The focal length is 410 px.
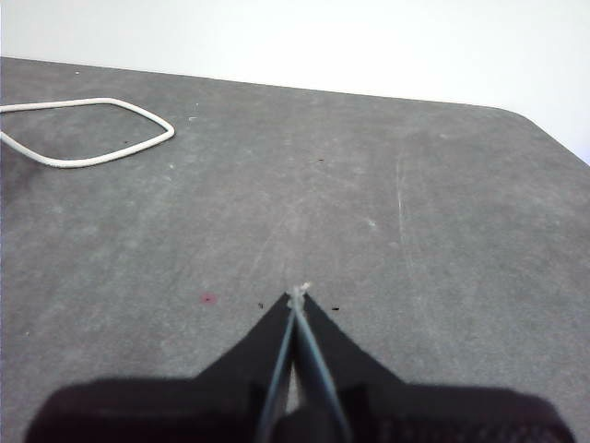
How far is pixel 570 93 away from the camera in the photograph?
748 millimetres

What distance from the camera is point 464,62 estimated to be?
28.31 inches

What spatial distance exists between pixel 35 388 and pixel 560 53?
845mm

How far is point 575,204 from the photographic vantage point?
476 mm

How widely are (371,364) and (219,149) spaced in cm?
43.2

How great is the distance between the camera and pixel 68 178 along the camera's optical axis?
1.302 ft

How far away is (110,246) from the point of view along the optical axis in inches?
12.68

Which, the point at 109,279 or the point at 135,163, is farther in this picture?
the point at 135,163

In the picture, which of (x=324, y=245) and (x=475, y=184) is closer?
(x=324, y=245)

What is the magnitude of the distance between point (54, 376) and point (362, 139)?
446 mm

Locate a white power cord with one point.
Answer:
(88, 162)

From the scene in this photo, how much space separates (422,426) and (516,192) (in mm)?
493

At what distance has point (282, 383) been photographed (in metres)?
0.100

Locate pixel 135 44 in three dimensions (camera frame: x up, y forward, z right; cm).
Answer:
(29.2, 69.4, -27.7)

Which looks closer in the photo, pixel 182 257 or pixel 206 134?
pixel 182 257

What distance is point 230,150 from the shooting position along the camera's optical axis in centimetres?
49.0

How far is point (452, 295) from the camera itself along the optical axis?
1.056 feet

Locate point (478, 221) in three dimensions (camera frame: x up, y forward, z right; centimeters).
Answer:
(-0.1, 42.1, 17.8)
